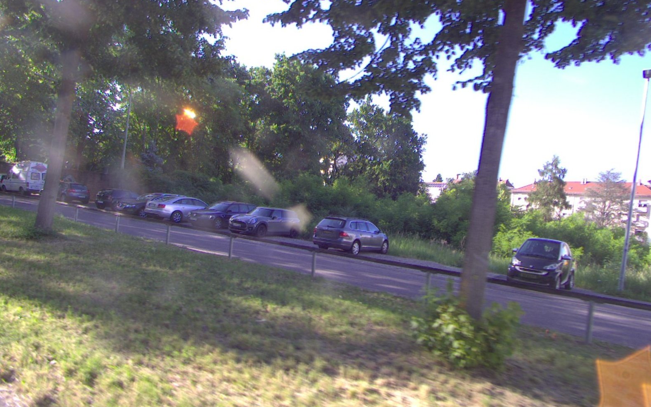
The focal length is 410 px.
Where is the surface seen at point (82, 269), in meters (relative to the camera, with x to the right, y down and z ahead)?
(-4.10, 1.08, 7.08)

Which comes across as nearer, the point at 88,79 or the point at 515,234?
the point at 88,79

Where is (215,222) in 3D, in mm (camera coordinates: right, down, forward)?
(-5638, 974, 21287)

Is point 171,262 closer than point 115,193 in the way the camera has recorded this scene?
Yes

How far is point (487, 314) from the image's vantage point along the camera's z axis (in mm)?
7217

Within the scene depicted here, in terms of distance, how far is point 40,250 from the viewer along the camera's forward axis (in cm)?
842

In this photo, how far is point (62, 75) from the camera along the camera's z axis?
32.8 ft

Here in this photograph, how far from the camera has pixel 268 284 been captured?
7.47 metres

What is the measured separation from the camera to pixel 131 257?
872cm

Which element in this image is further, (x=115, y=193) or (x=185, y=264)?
(x=115, y=193)

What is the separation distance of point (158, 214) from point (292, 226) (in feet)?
23.8

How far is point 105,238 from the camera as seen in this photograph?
1122 cm

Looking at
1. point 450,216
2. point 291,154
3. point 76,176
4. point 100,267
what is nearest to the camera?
point 100,267

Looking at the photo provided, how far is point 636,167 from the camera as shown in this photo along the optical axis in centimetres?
1311

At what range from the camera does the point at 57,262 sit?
749 cm

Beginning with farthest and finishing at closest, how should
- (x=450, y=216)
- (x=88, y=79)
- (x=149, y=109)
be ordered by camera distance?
1. (x=149, y=109)
2. (x=450, y=216)
3. (x=88, y=79)

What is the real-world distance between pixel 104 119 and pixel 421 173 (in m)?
53.9

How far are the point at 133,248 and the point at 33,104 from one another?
94.3ft

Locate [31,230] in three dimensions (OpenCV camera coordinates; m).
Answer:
(-6.68, 0.60, 9.66)

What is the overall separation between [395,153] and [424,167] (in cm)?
583

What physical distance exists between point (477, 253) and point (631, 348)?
356 centimetres

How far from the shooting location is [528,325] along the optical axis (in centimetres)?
652

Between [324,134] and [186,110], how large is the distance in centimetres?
1704
